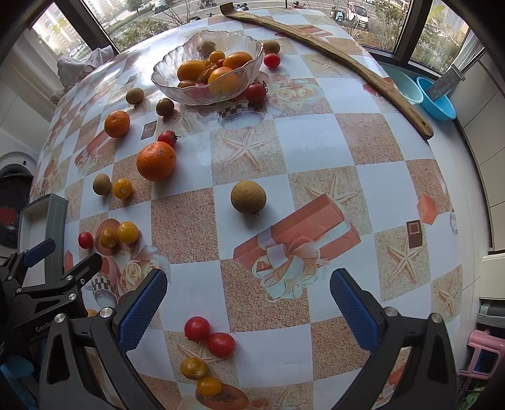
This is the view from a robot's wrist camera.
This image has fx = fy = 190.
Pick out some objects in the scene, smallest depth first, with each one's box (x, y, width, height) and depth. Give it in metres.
- yellow cherry tomato: [180, 357, 28, 23]; 0.120 m
- red cherry tomato: [206, 332, 29, 26]; 0.122 m
- red cherry tomato: [184, 316, 26, 26]; 0.127 m
- clear glass bowl: [151, 31, 112, 74]; 0.152 m
- yellow cherry tomato: [117, 221, 22, 23]; 0.154 m
- red cherry tomato: [78, 231, 16, 18]; 0.163 m
- yellow cherry tomato: [112, 178, 21, 22]; 0.165 m
- red cherry tomato: [245, 82, 21, 21]; 0.169 m
- red cherry tomato: [157, 130, 20, 18]; 0.171 m
- red cherry tomato: [263, 53, 17, 16]; 0.181 m
- yellow cherry tomato: [209, 50, 16, 14]; 0.184 m

